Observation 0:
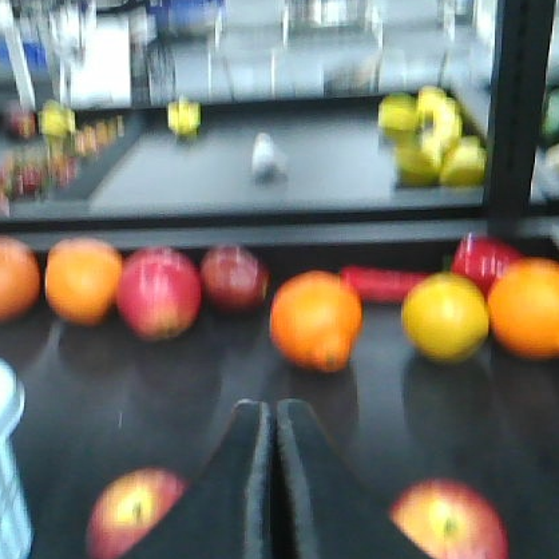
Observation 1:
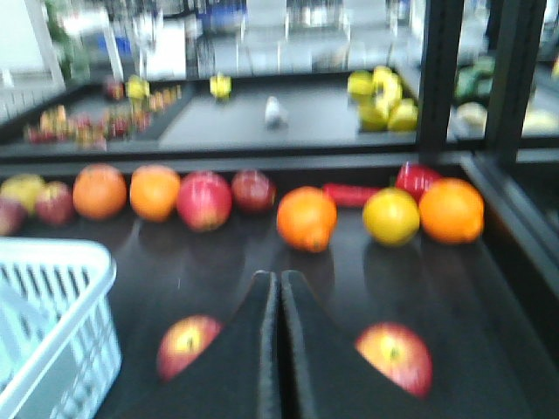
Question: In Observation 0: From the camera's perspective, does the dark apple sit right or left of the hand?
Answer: right

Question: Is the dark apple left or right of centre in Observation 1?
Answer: right

